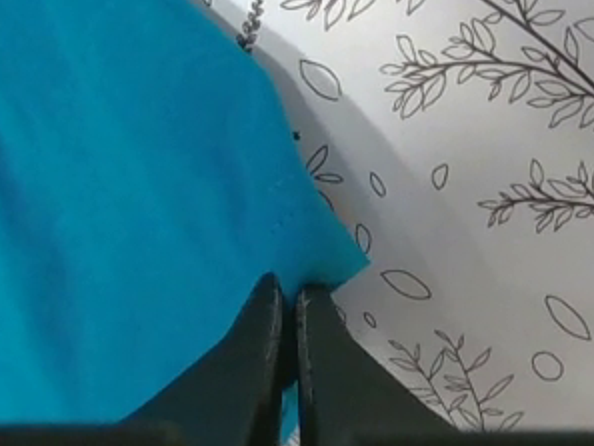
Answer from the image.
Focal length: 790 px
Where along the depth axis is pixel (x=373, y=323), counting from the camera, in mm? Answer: Around 167 mm.
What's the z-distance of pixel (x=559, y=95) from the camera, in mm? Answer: Around 140 mm.
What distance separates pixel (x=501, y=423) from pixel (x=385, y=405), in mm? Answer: Around 87 mm.
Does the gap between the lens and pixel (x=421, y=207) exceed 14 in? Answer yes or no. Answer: No.
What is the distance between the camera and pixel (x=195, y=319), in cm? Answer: Around 17.9 cm.
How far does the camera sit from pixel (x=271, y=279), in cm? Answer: Around 14.3 cm.
